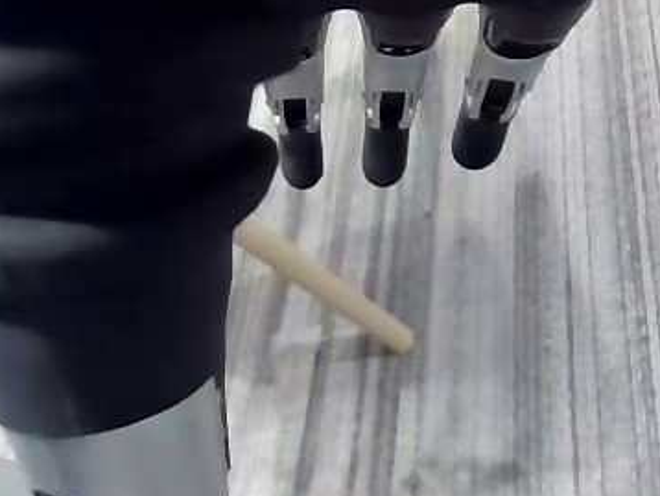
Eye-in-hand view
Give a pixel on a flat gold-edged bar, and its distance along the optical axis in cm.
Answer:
I can't tell, because I don't see any flat gold-edged bar.
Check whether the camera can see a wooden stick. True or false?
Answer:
True.
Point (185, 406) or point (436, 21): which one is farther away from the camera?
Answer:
Point (436, 21).
